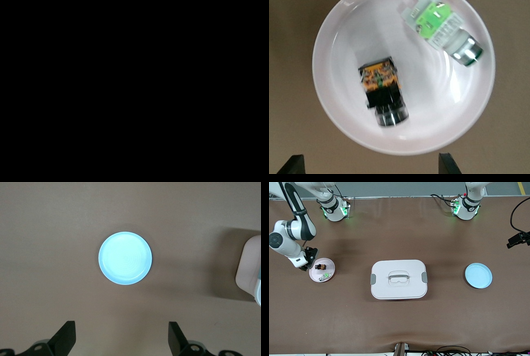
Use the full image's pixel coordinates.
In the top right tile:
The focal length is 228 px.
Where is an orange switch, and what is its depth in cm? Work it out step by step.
Position in the image: (382, 89)
Endpoints: (375, 62), (391, 125)
Span in the image = sqrt((391 - 375)^2 + (125 - 62)^2) = 65 px
Actual span ≈ 6.4 cm
Distance from the camera = focal length * actual span / span in the image = 228 * 6.4 / 65 = 22.4 cm
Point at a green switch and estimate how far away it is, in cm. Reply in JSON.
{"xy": [442, 30], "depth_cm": 20.4}
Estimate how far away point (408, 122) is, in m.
0.257
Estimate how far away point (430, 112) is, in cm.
25.2
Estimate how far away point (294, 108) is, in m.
0.273
